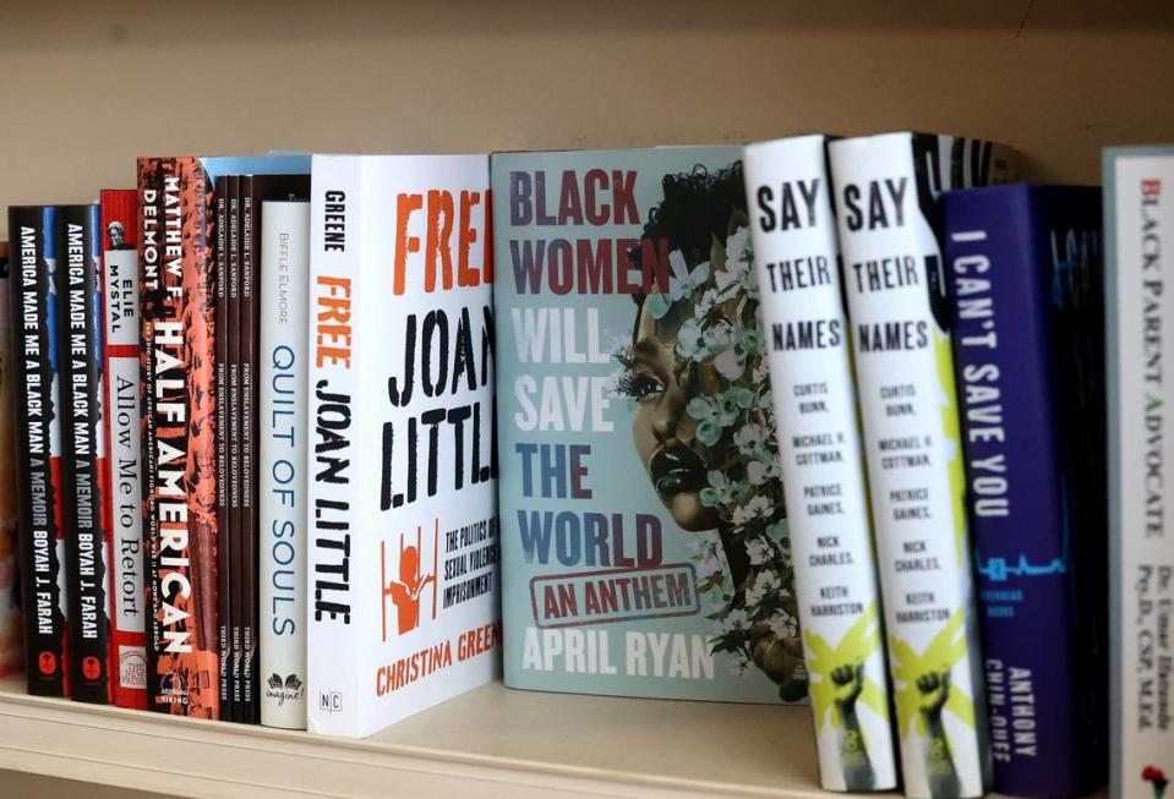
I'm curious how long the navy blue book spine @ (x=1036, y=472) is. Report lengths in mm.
216
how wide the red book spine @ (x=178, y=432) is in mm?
28
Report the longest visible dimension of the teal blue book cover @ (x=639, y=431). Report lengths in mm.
233
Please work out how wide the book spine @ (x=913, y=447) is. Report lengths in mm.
33
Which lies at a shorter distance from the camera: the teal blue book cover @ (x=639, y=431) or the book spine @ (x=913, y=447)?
book spine
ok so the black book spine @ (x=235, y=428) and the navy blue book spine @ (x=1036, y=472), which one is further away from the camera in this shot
black book spine
